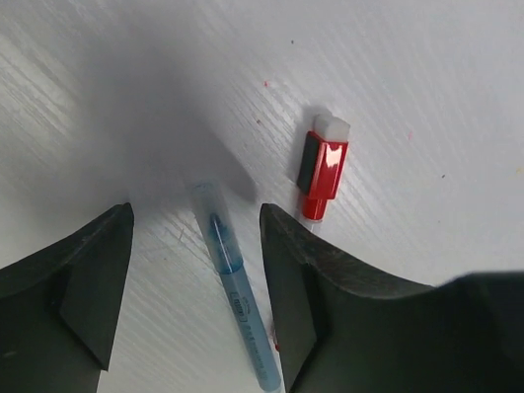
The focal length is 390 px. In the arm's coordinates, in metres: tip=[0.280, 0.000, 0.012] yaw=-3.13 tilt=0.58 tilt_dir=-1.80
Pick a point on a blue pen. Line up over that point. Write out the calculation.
Blue pen: pixel (209, 207)
Spot straight below the gripper: (195, 208)
Error right in the image: about 0.005 m
Error up in the image: about -0.001 m
Image right, in the arm's axes = (cos(yaw), sin(yaw)) = (cos(-3.13), sin(-3.13)) = (-1.000, -0.012)
Image up, in the arm's axes = (-sin(yaw), cos(yaw)) = (0.012, -1.000)
Move = error right * image right + error up * image up = 0.005 * (-1.000, -0.012) + (-0.001) * (0.012, -1.000) = (-0.005, 0.001) m
Target = tip + move = (0.280, 0.000) + (-0.005, 0.001) = (0.275, 0.001) m
Length of the move = sqrt((-0.005)^2 + 0.001^2) = 0.005 m
Lined up already (within 0.02 m)? 0.005 < 0.02, so yes
